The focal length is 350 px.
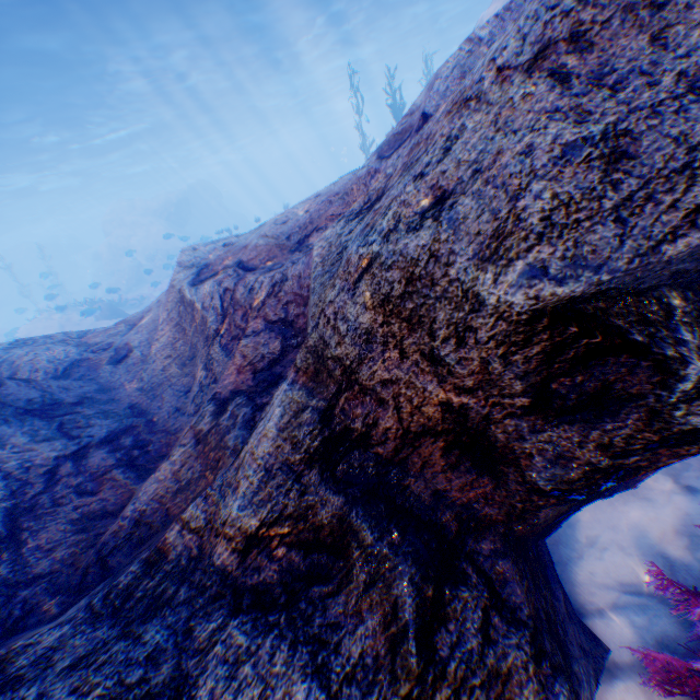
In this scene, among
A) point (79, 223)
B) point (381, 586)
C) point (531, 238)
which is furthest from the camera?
point (79, 223)

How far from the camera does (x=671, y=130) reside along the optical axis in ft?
4.54

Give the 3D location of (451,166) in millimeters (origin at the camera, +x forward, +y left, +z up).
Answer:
(1749, -506, 916)

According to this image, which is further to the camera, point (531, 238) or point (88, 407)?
point (88, 407)

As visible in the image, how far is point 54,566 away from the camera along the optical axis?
2.67 metres

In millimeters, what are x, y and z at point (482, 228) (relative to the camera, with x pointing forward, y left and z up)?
(1538, -584, 536)

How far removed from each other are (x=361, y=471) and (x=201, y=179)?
159 feet

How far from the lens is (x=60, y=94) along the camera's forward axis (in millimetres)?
17984

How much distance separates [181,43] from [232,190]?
4815cm

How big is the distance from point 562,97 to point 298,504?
238 centimetres

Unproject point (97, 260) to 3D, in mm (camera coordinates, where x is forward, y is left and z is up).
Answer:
(42500, 30613, 10824)

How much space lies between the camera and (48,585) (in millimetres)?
2547

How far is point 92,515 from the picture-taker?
3.07 m

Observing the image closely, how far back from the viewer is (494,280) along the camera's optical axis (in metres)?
1.45

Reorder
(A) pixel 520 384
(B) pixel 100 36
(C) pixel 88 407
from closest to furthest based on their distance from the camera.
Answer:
(A) pixel 520 384
(C) pixel 88 407
(B) pixel 100 36

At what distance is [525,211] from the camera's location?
1449 mm

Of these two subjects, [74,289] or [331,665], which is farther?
[74,289]

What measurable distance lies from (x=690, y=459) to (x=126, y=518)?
16.3 ft

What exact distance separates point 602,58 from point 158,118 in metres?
33.5

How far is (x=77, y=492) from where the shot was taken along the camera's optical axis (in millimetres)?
3205

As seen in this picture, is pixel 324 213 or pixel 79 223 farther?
pixel 79 223

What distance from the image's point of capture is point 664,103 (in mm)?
1414

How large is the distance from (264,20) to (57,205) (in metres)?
40.3
